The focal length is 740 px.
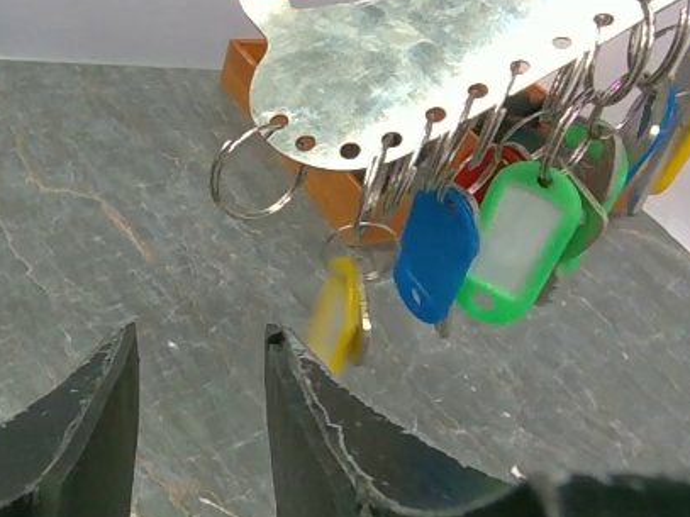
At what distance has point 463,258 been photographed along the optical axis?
0.167 meters

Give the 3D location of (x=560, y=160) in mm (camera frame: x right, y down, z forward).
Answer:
(45, -21, 170)

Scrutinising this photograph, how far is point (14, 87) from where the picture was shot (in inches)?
24.33

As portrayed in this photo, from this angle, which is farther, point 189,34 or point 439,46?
point 189,34

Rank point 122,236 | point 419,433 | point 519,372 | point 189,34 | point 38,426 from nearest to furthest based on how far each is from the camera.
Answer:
point 38,426 → point 419,433 → point 122,236 → point 519,372 → point 189,34

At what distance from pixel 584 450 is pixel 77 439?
47.5cm

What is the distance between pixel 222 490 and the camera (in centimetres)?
38.9

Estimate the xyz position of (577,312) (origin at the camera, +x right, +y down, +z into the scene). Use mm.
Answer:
(182, 44, 633)

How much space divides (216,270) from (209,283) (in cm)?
1.6

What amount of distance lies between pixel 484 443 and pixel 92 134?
0.391m

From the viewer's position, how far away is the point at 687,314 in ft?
2.244

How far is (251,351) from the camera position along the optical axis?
0.474 meters

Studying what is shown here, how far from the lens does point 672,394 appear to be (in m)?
0.590

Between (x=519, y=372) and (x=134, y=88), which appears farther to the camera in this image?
(x=134, y=88)

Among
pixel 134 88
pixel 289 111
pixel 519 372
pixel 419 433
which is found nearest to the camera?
pixel 289 111

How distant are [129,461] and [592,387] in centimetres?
49.0

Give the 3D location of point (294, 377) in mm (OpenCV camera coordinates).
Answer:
(-8, 19, 116)

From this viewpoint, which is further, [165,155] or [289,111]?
[165,155]

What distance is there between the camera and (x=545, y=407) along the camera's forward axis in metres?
0.530

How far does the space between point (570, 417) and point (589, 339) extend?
95 millimetres

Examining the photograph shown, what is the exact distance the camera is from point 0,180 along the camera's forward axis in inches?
20.38

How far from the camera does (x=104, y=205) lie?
1.756 feet

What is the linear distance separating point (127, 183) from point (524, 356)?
327 millimetres
